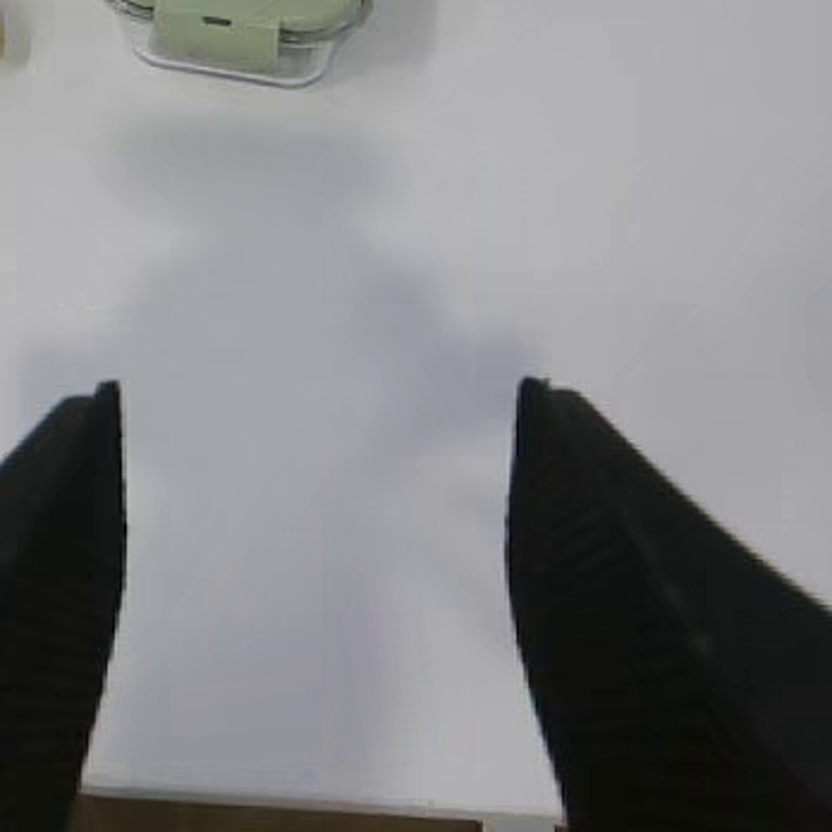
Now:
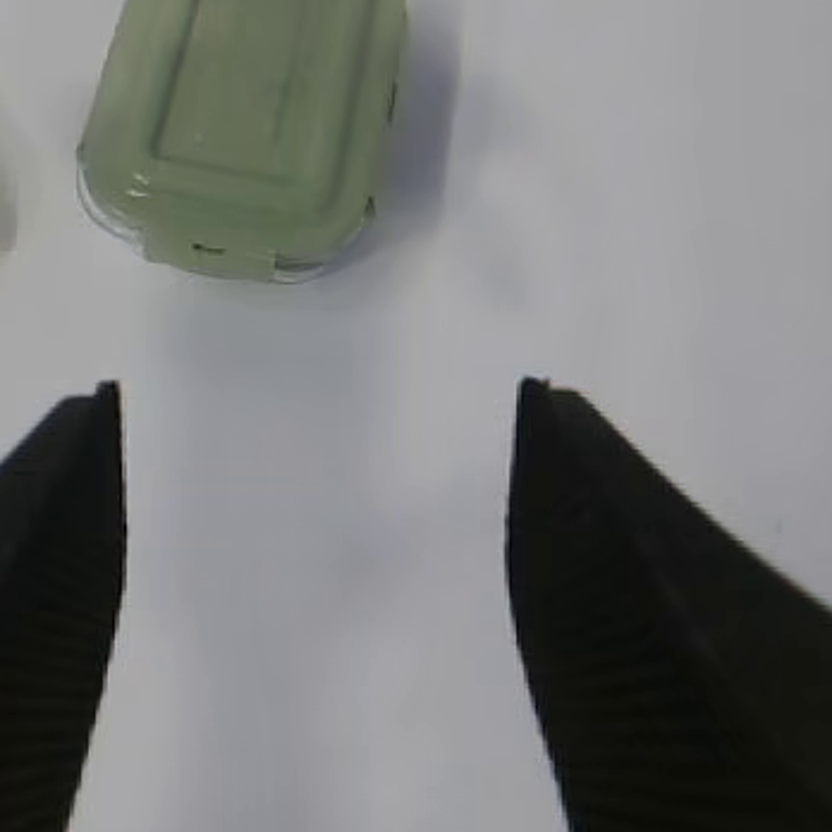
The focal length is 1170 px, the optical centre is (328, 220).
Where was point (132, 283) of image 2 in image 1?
[142, 91]
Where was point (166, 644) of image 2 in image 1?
[178, 384]
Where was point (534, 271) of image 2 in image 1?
[525, 84]
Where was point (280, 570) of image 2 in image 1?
[289, 324]
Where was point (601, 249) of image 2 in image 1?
[588, 67]
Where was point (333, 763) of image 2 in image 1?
[344, 485]
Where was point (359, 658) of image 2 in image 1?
[367, 397]
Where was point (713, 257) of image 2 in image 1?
[694, 73]
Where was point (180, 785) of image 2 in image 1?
[193, 503]
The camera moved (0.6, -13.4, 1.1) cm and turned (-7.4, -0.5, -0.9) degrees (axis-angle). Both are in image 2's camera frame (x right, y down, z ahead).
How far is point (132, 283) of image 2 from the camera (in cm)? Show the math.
In image 1: (142, 91)
Lens distortion: small
Without the rotation = (142, 91) rotated by (7.4, 0.5, 0.9) degrees = (152, -68)
Shift in y = -68 − 283 = -351 px
Pixels from centre = -68 − 220 = -288 px
Depth = (focal length × move down − pixels from centre × move ahead) / shift = (1170 × (-13.4) − (-288) × 1.1) / (-351) = (-15678 − (-316.8)) / (-351) = -15361.2 / (-351) = 43.8 cm
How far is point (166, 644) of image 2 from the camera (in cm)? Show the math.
In image 1: (178, 384)
Lens distortion: small
Without the rotation = (178, 384) rotated by (7.4, 0.5, 0.9) degrees = (188, 229)
Shift in y = 229 − 644 = -415 px
Pixels from centre = 229 − 220 = 9 px
Depth = (focal length × move down − pixels from centre × move ahead) / shift = (1170 × (-13.4) − 9 × 1.1) / (-415) = (-15678 − 9.9) / (-415) = -15687.9 / (-415) = 37.8 cm
